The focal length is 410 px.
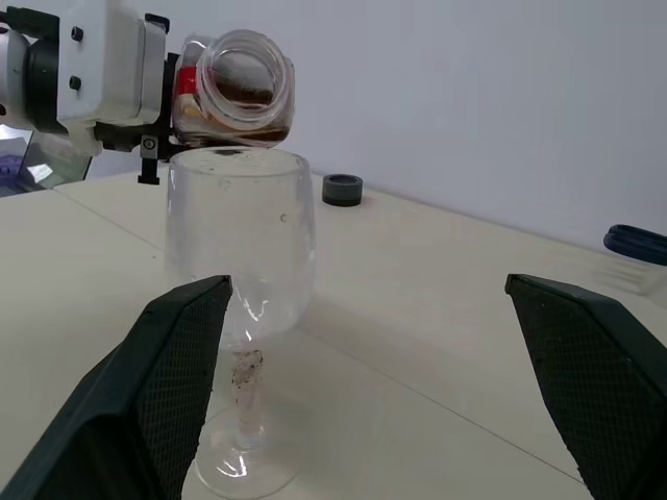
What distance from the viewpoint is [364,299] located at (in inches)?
15.66

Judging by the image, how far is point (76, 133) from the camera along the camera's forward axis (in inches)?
7.82

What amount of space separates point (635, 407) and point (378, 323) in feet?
1.001

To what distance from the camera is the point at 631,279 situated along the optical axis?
1.507 feet

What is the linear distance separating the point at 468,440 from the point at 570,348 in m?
0.207

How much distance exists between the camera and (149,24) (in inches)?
7.14

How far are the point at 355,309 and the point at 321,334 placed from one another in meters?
0.051

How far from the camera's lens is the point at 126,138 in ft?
0.698

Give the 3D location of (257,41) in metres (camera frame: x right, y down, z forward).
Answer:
(-0.030, -0.090, 0.177)

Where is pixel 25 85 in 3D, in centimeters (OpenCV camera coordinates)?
(-14.5, -7.9, 19.6)

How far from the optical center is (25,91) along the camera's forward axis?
0.645 feet

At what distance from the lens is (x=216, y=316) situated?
9.1 centimetres

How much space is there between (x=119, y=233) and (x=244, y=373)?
379 millimetres

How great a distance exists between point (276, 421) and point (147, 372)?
21.6 centimetres

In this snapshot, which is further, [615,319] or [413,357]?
[413,357]

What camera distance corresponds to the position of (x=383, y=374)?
0.305 meters

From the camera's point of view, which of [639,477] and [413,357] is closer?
[639,477]

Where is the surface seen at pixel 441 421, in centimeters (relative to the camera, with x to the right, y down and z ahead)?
(7.5, 11.3, 26.5)

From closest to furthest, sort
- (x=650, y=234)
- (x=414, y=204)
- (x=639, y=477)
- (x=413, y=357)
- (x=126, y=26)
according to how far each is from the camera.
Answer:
(x=639, y=477)
(x=126, y=26)
(x=413, y=357)
(x=650, y=234)
(x=414, y=204)

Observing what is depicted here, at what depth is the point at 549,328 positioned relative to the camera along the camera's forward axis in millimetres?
83

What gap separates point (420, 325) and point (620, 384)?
305mm

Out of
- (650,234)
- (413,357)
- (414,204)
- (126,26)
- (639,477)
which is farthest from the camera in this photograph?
(414,204)

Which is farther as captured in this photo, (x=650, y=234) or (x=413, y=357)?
(x=650, y=234)
